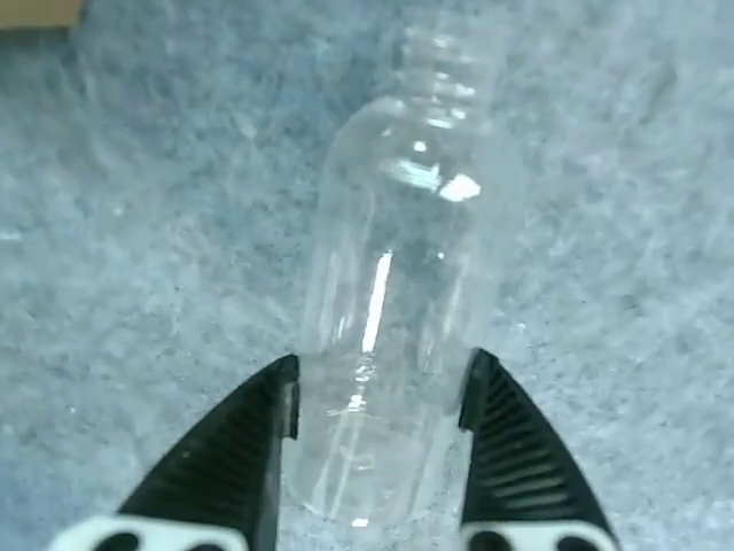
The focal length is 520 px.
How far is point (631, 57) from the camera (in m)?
0.107
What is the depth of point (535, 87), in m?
0.110
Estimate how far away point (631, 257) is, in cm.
12.6
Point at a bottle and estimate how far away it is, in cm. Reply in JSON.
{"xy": [424, 184], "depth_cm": 11.4}
